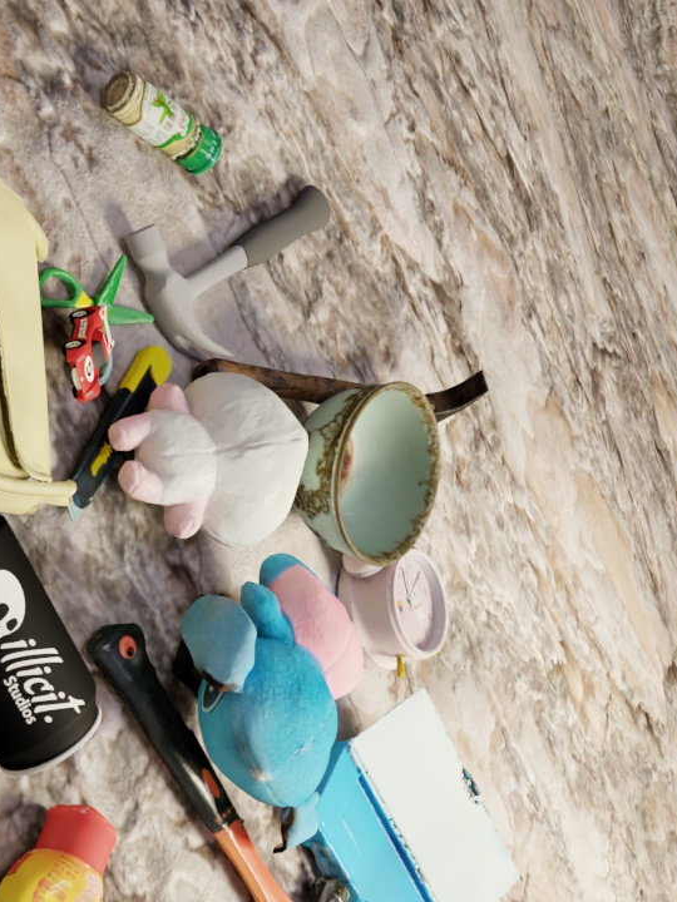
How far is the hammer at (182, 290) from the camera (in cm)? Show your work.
Edge pixels: (131, 262), (331, 211)
Actual size across the line of sight ≈ 18.3 cm
Apparent size = √((331 − 131)² + (262 − 211)²) = 206 px
Focal length ≈ 1150 px
Distance from the camera = focal length × actual size / apparent size = 1150 × 18.3 / 206 = 102.2 cm
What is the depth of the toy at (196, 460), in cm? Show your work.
Edge pixels: (110, 442), (308, 442)
Actual size across the line of sight ≈ 14.9 cm
Apparent size = 308 − 110 = 198 px
Distance from the camera = focal length × actual size / apparent size = 1150 × 14.9 / 198 = 86.5 cm
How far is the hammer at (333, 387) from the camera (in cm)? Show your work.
Edge pixels: (191, 379), (484, 394)
Actual size across the line of sight ≈ 26.5 cm
Apparent size = √((484 − 191)² + (394 − 379)²) = 293 px
Distance from the camera = focal length × actual size / apparent size = 1150 × 26.5 / 293 = 104.0 cm
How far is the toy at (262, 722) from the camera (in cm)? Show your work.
Edge pixels: (278, 553), (278, 852)
Actual size across the line of sight ≈ 22.1 cm
Apparent size = 852 − 553 = 299 px
Distance from the camera = focal length × actual size / apparent size = 1150 × 22.1 / 299 = 85.0 cm
